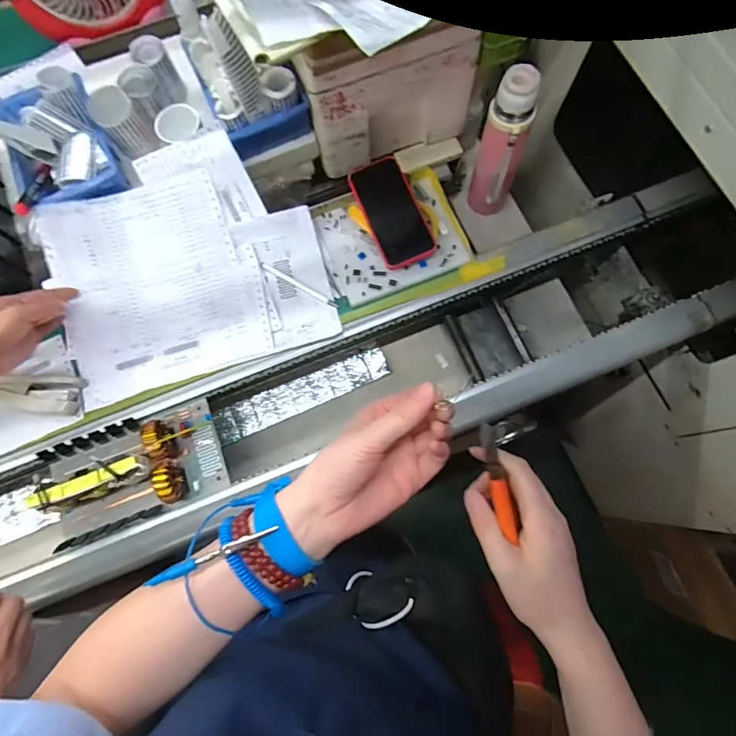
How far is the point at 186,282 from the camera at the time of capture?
0.634 m

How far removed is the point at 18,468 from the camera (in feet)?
1.987

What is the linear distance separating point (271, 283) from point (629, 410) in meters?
0.726

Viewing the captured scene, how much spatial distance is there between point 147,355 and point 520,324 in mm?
586

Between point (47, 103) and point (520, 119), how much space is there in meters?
0.661

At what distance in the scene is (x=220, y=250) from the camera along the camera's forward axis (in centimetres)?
64.0

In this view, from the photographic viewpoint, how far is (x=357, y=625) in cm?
40.3

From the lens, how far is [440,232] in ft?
2.124

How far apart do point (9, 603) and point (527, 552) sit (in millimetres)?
453

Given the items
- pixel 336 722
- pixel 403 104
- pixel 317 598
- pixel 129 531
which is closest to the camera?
pixel 336 722

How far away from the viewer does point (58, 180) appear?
0.616 m

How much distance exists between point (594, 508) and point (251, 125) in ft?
4.077

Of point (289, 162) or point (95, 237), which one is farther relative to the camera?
point (289, 162)

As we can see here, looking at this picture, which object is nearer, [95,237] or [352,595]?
[352,595]

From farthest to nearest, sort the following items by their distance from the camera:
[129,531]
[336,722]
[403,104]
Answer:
[403,104]
[129,531]
[336,722]

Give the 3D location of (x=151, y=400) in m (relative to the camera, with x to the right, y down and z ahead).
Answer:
(-0.298, 0.044, 0.608)

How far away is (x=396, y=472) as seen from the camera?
0.304 metres

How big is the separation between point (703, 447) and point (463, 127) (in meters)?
0.665

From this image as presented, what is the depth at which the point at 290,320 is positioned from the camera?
63.2cm

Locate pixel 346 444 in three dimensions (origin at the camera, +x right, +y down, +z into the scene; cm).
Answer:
(-1.3, 4.8, 28.1)

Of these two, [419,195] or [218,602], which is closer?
[218,602]

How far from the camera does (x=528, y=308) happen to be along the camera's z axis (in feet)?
2.464

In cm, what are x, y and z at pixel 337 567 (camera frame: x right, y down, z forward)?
(-3.4, 22.4, 49.5)
